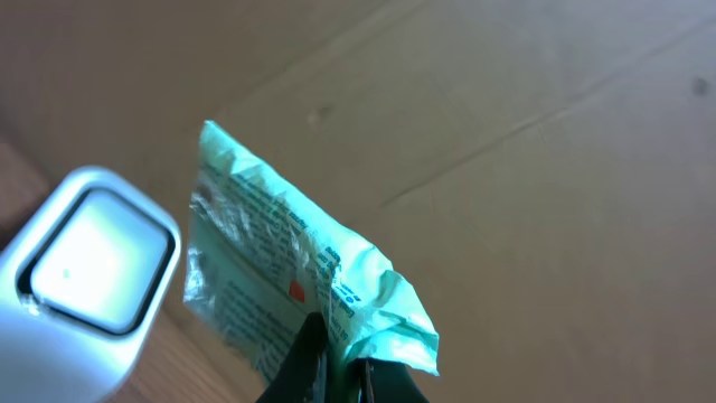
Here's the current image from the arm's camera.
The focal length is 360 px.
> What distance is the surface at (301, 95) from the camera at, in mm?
~302 mm.
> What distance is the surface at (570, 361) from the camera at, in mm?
~363 mm.
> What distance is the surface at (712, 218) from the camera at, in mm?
~326 mm.
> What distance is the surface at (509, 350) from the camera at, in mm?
~362 mm.
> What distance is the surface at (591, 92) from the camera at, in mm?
~300 mm.
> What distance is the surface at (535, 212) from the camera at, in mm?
~326 mm.
